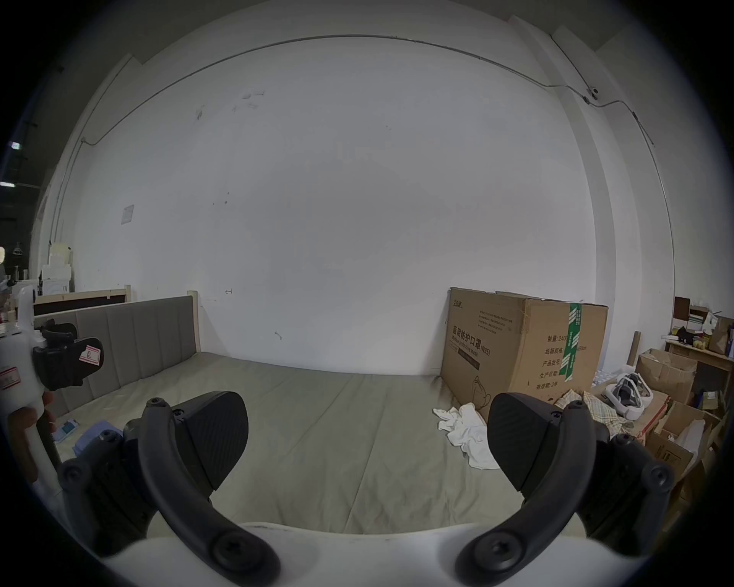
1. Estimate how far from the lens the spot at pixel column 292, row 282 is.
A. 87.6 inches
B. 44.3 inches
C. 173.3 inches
B.
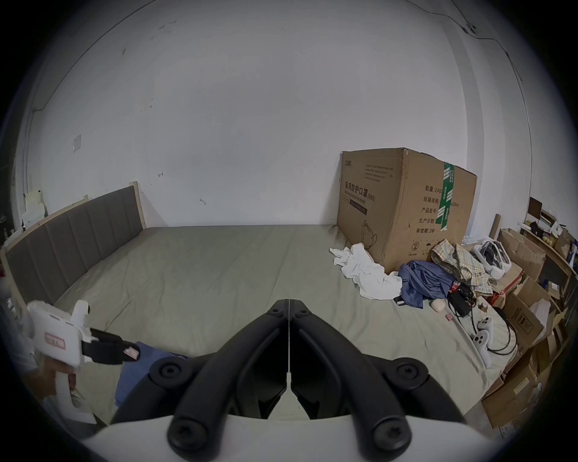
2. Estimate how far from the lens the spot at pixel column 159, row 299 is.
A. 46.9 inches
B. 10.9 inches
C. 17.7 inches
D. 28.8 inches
C.
